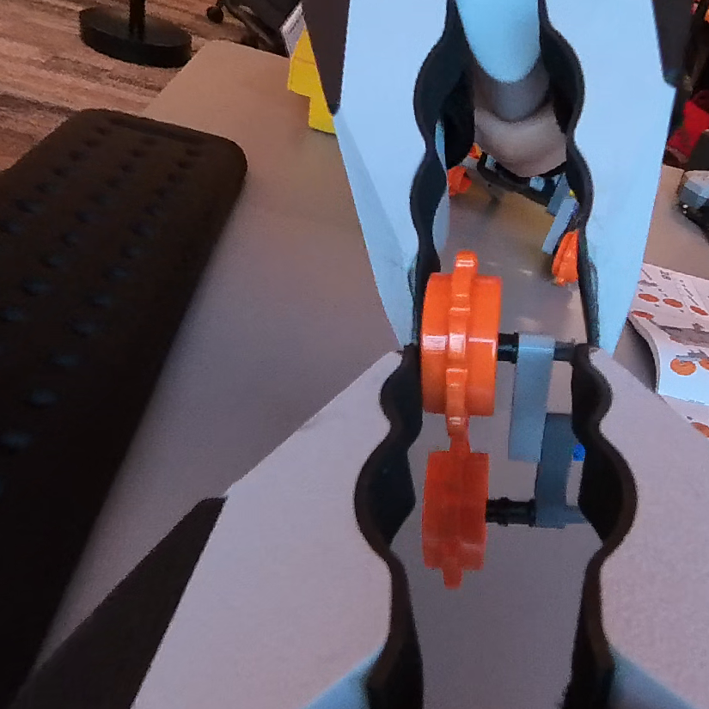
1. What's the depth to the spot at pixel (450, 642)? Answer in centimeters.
Approximately 22.1 cm.
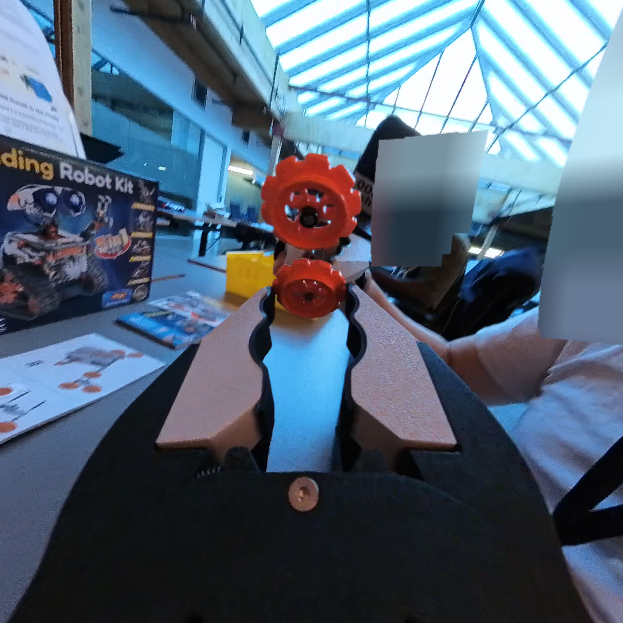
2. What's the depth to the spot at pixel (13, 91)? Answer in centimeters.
Approximately 36.9 cm.
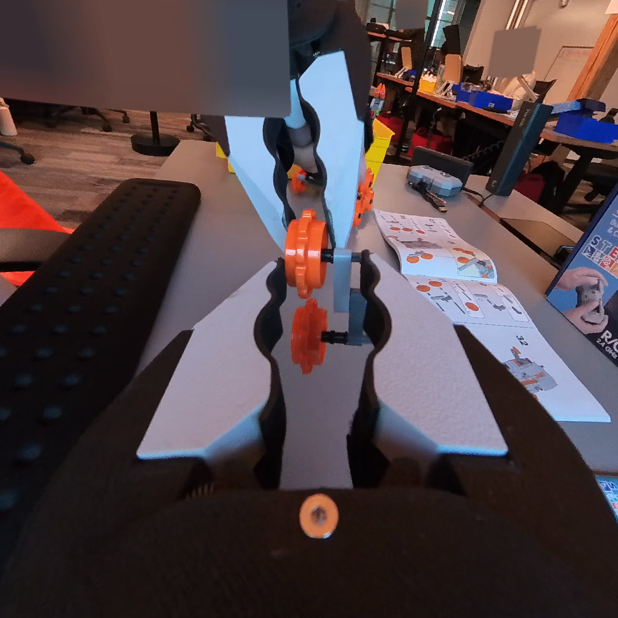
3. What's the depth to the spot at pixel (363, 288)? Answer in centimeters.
Approximately 12.4 cm.
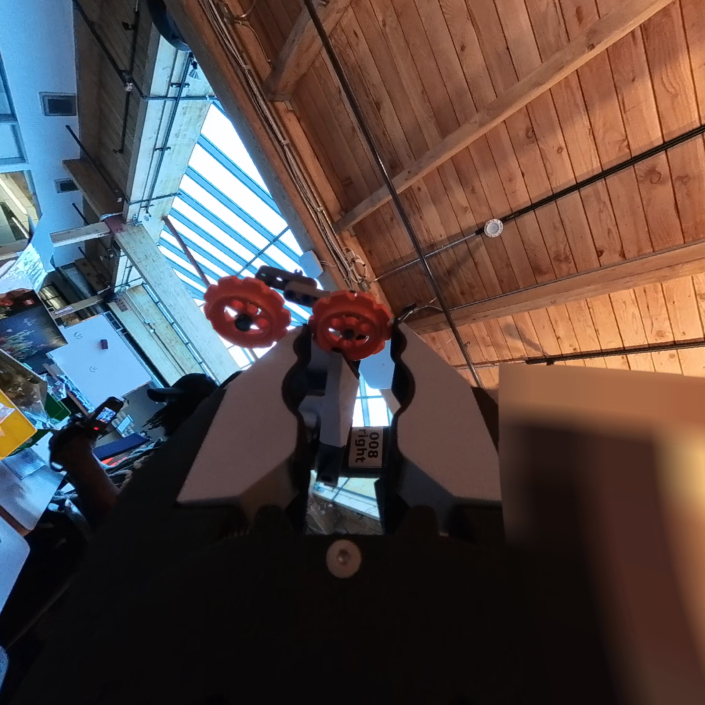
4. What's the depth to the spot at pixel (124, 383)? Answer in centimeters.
Approximately 331.0 cm.
